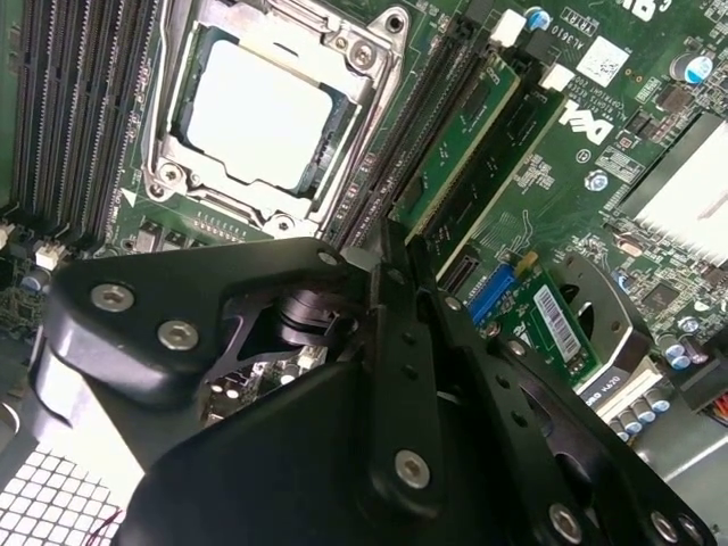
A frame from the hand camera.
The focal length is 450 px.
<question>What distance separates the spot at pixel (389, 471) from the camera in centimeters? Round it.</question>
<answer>6 centimetres</answer>
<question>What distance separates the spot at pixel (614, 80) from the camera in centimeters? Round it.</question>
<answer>15 centimetres</answer>
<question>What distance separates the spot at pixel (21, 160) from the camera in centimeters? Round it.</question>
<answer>17 centimetres</answer>
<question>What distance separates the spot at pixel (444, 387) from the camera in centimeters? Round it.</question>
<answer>10 centimetres</answer>
